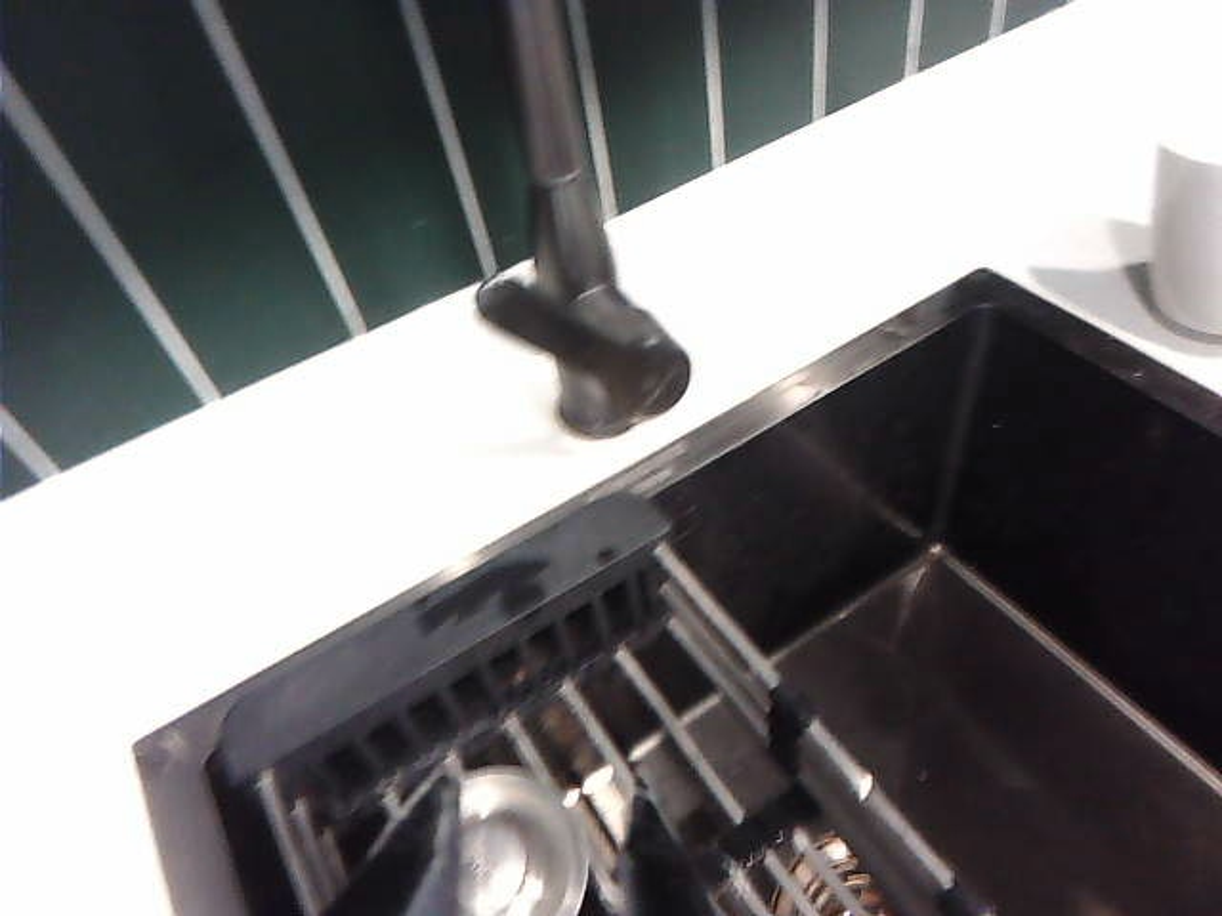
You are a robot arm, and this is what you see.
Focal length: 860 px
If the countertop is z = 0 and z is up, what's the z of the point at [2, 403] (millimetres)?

Its height is 102 millimeters.

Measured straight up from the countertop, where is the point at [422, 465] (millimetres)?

It's 0 millimeters up.

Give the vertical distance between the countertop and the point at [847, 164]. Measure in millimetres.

Its height is 26 millimeters.

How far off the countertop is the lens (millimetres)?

It's 327 millimeters up.

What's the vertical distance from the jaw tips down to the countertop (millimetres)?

I'd estimate 233 millimeters.

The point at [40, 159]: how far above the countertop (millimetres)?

It's 188 millimeters up.

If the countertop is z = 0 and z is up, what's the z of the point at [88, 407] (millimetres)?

Its height is 83 millimeters.

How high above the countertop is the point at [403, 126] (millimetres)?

Its height is 149 millimeters.

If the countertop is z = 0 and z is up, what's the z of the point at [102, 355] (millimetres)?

It's 103 millimeters up.

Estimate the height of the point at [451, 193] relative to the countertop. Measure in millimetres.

Its height is 109 millimeters.

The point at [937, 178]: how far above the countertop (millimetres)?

Its height is 0 millimeters.

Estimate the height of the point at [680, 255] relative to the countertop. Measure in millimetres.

It's 21 millimeters up.

